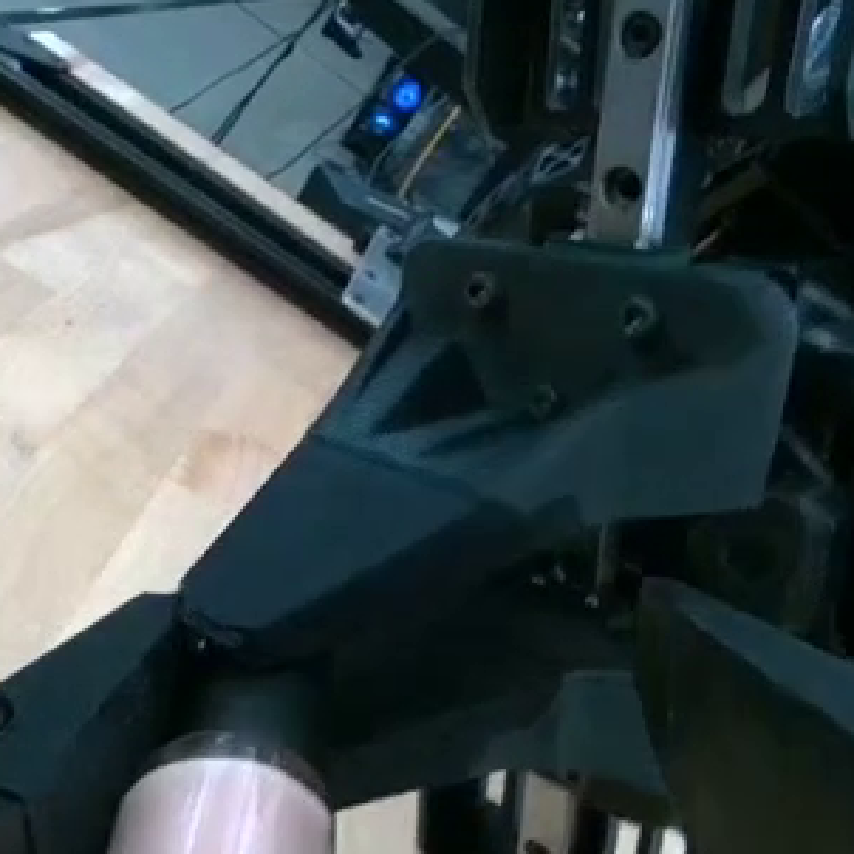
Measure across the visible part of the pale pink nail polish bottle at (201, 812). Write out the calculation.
Physical size ≈ 1.8 cm
Edges: (117, 812), (332, 812)
Size in pixels = 332 - 117 = 215 px
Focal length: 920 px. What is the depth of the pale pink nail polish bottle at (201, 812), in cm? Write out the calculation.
Distance = focal length * physical size / size in pixels = 920 * 1.8 / 215 = 7.7 cm
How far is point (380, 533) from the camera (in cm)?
10.5
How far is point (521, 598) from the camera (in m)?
0.140
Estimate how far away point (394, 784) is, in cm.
11.8
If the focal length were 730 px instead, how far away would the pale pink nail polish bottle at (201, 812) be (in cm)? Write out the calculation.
Distance = focal length * physical size / size in pixels = 730 * 1.8 / 215 = 6.1 cm
